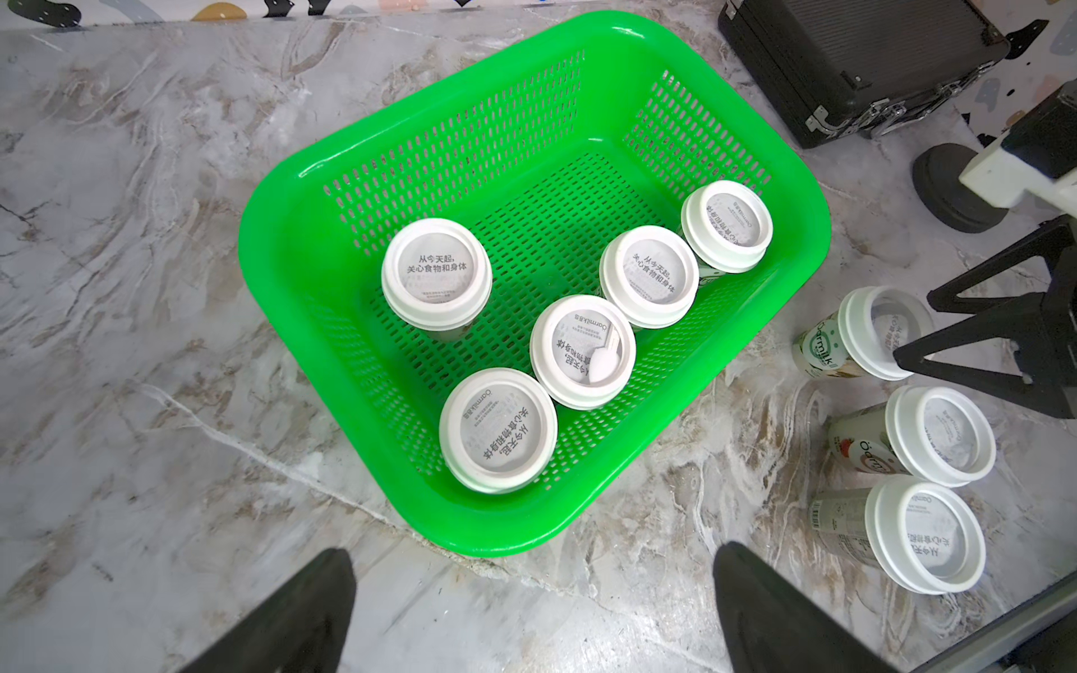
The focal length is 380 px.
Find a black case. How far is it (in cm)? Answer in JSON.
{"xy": [854, 66], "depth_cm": 40.2}
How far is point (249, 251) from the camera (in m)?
0.216
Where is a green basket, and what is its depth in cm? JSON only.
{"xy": [562, 143], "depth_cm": 37.9}
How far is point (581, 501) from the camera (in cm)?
20.3
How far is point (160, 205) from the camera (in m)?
0.314
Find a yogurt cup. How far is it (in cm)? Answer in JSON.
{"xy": [435, 267], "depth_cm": 25.0}
